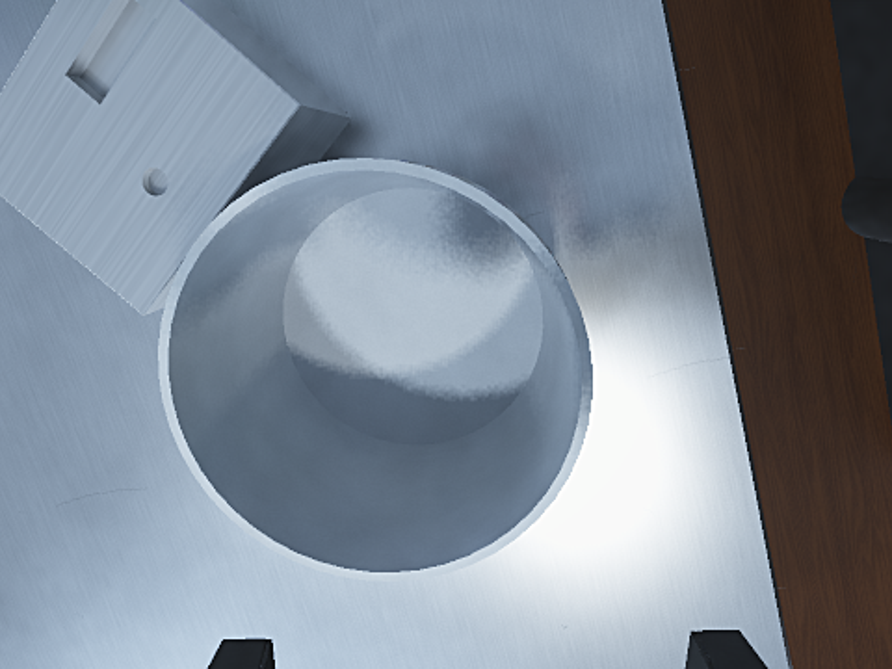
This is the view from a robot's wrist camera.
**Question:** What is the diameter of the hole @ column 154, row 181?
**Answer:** 0.8 cm

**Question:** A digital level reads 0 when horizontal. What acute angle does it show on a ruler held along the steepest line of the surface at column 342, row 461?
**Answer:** 82°

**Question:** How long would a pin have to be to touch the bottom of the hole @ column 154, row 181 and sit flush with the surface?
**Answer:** 0.4 cm

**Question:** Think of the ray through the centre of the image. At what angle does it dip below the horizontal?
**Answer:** 75°

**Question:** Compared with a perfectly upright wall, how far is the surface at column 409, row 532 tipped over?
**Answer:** 2°

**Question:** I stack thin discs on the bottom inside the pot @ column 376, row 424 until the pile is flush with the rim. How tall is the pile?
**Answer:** 8.0 cm

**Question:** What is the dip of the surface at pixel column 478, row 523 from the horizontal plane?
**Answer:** 89°

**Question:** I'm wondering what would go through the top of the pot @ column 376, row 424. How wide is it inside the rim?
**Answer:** 11.6 cm

